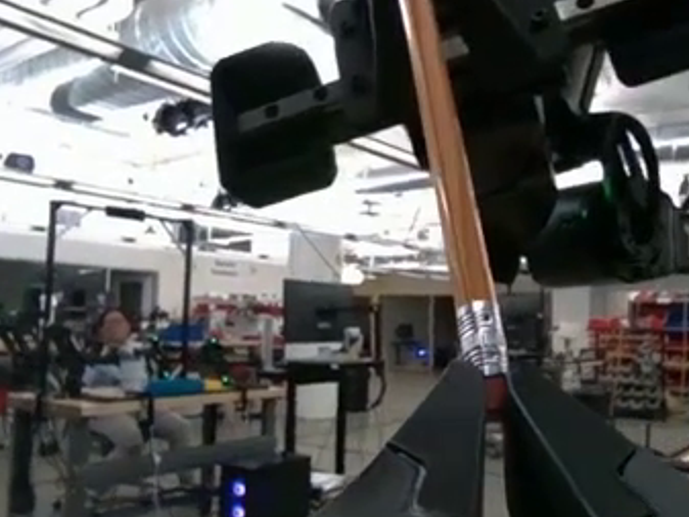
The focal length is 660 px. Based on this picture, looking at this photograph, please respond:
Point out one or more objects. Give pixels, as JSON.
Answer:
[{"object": "orange pencil", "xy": [438, 135]}]

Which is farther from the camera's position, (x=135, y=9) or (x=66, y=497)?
(x=135, y=9)

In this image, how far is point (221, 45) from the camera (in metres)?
3.841

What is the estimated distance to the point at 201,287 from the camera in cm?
516.0

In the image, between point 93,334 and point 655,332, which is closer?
point 93,334

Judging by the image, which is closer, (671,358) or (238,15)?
(238,15)

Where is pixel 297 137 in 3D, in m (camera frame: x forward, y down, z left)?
(0.266, -0.047, 0.017)

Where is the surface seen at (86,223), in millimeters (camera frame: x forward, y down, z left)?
(5179, -246, 1849)

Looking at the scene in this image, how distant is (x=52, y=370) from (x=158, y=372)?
531mm

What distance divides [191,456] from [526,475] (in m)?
3.893

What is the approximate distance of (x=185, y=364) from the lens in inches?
156.32

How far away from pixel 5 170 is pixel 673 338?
5.086 m

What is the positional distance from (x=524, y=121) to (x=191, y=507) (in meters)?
4.074

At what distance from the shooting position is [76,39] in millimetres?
3507

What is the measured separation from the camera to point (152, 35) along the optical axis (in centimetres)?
379.3

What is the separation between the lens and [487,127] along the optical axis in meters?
0.245

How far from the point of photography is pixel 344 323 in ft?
15.684

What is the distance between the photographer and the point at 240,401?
3825 millimetres
